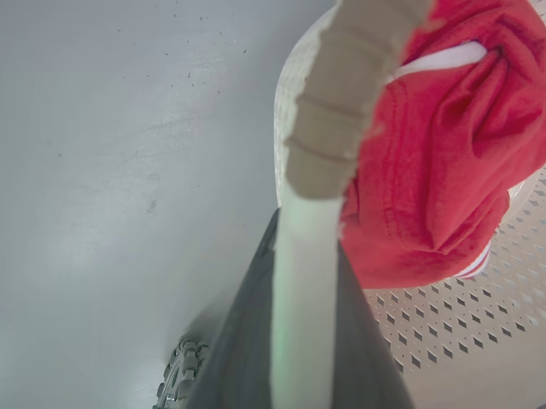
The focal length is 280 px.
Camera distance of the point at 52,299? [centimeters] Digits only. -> 41.9
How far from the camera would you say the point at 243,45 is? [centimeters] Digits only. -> 29.6
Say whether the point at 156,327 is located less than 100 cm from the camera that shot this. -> yes
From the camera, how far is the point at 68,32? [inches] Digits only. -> 11.8
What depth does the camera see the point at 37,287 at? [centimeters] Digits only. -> 40.9
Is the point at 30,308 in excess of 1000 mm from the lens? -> no
